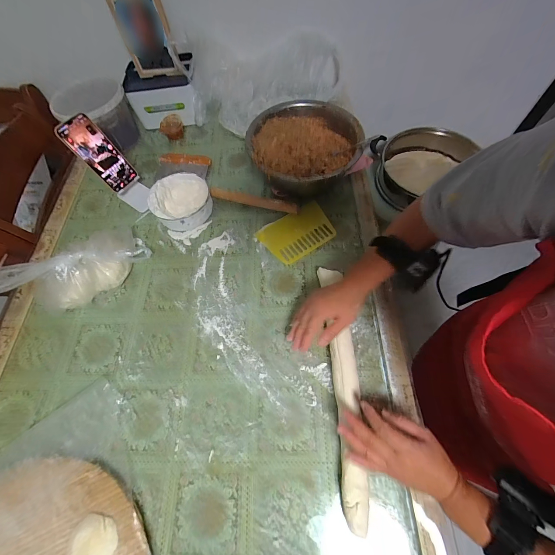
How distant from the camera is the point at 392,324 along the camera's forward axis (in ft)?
1.681

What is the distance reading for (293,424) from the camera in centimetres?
44.9

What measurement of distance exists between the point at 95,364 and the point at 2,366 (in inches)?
7.75

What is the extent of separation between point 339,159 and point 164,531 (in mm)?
760

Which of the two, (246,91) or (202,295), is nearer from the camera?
(202,295)

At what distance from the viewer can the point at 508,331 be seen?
0.284 meters

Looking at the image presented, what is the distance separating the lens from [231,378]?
19.11 inches

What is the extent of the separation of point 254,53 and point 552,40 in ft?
2.763

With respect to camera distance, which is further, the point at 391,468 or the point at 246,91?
the point at 246,91

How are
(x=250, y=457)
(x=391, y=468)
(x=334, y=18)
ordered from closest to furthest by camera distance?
(x=391, y=468)
(x=250, y=457)
(x=334, y=18)

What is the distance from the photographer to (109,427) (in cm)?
46.3

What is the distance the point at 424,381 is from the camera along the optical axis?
0.707 meters

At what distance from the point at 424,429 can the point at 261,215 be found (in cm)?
51.4

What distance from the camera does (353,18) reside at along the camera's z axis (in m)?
0.653

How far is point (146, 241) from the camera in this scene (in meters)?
0.636

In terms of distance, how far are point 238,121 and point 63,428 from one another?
0.764m

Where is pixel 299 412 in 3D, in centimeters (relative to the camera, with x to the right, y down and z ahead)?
(3.8, 23.3, 45.7)

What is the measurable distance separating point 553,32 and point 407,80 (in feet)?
1.233

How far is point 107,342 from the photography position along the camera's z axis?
0.539 metres

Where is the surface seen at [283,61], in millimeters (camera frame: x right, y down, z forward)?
(18, -630, 775)

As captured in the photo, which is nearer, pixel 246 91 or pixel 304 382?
pixel 304 382

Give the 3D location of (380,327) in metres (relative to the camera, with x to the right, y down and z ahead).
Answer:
(0.199, 0.097, 0.511)

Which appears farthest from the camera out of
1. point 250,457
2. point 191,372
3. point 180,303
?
point 180,303
